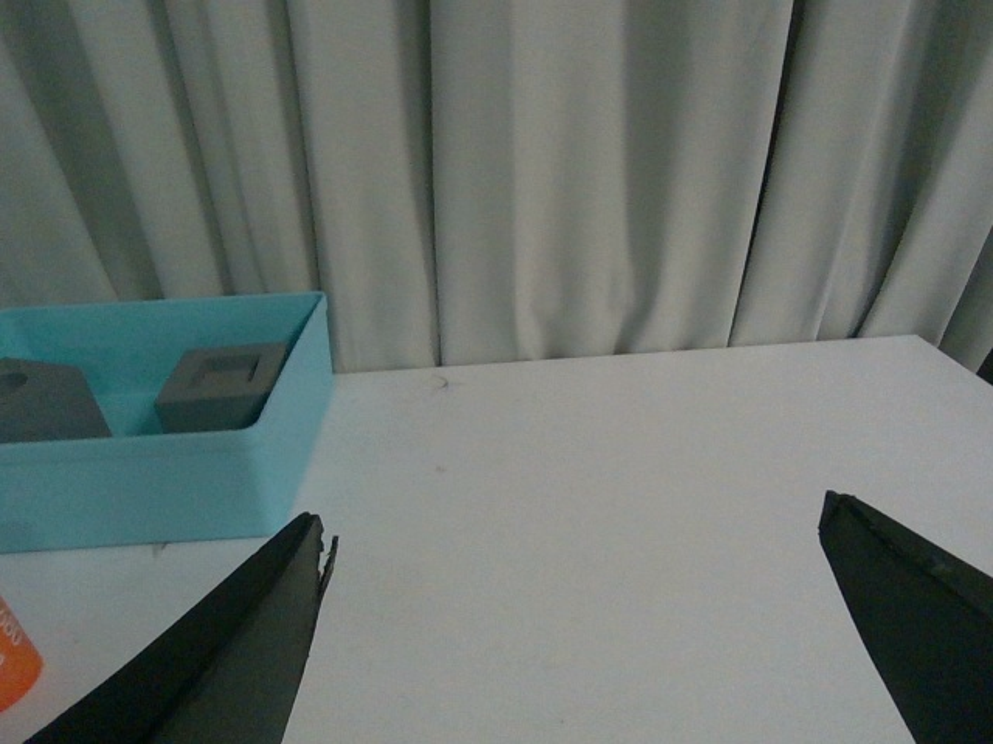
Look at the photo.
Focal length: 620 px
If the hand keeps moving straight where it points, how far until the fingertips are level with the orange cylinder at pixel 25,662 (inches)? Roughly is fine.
6
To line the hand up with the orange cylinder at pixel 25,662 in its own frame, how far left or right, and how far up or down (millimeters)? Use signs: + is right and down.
[-282, 250]
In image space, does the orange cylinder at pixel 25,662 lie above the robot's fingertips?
no
